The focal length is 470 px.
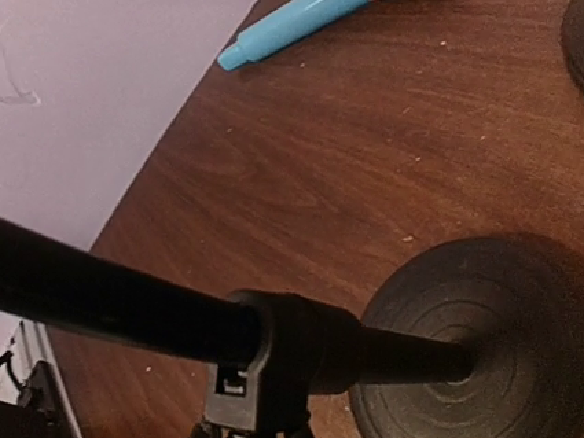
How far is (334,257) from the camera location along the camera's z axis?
0.899 ft

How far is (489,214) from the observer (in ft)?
0.731

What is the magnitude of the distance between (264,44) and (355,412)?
0.315 metres

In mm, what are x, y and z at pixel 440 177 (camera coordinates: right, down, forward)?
(83, -22, 251)

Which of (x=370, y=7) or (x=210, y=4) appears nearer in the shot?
(x=370, y=7)

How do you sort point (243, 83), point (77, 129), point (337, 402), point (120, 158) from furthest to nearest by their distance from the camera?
point (120, 158)
point (77, 129)
point (243, 83)
point (337, 402)

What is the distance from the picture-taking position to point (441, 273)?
0.212 m

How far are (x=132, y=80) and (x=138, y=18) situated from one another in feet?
0.239

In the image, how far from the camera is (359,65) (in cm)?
33.4

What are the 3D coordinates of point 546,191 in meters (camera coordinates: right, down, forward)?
(0.125, -0.012, 0.207)

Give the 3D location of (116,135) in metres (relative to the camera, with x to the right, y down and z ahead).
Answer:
(-0.205, -0.097, 0.513)

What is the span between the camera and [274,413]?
7.7cm

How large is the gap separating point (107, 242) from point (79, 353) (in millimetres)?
121

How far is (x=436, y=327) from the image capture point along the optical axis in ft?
0.659

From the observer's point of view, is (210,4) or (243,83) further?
(210,4)

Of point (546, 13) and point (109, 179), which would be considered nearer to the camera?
point (546, 13)

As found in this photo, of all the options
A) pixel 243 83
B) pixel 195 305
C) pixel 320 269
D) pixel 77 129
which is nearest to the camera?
pixel 195 305

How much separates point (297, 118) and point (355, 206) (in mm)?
104

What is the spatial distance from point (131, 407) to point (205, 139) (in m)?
0.246

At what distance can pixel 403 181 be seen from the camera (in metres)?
0.266

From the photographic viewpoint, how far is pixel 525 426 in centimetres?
16.1

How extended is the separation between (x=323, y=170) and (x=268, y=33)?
0.516 ft

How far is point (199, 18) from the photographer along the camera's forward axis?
515mm
